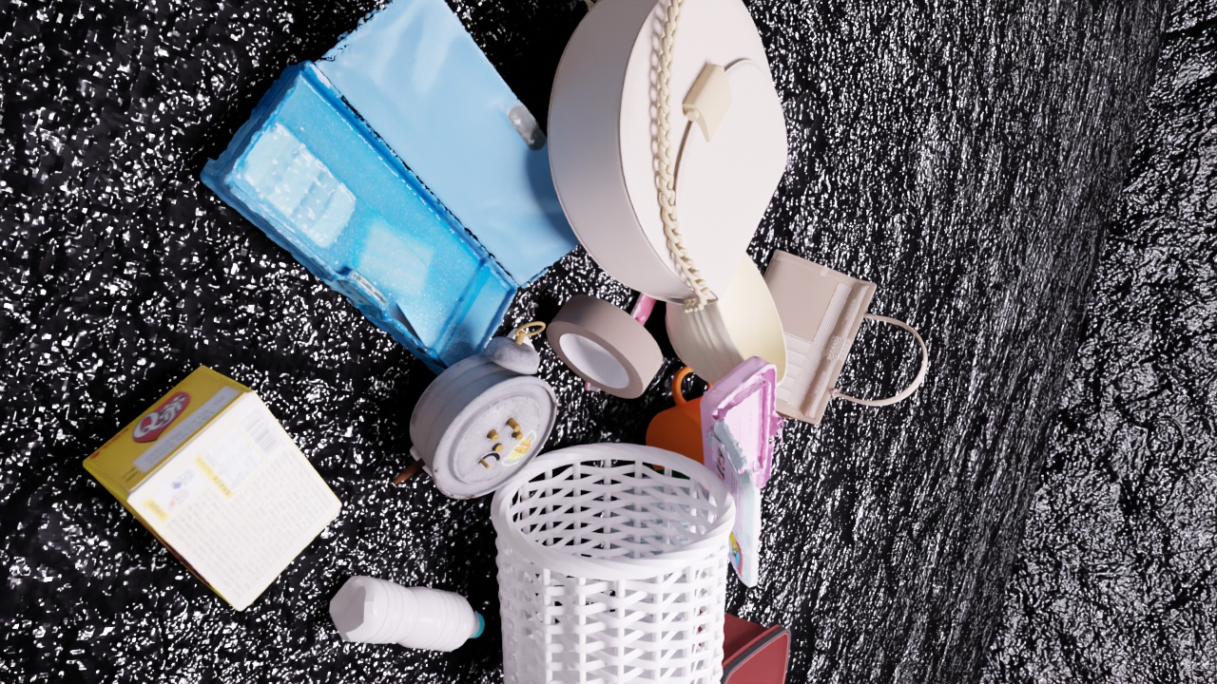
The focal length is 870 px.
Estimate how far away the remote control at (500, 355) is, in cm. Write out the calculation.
Edges: (405, 469), (540, 357)
Physical size across the view ≈ 13.4 cm
Size in pixels = sqrt((540 - 405)^2 + (469 - 357)^2) = 175 px
Depth = focal length * physical size / size in pixels = 870 * 13.4 / 175 = 66.6 cm
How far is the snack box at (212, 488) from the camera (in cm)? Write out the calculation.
Edges: (148, 408), (297, 556)
Physical size across the view ≈ 11.9 cm
Size in pixels = sqrt((297 - 148)^2 + (556 - 408)^2) = 210 px
Depth = focal length * physical size / size in pixels = 870 * 11.9 / 210 = 49.3 cm
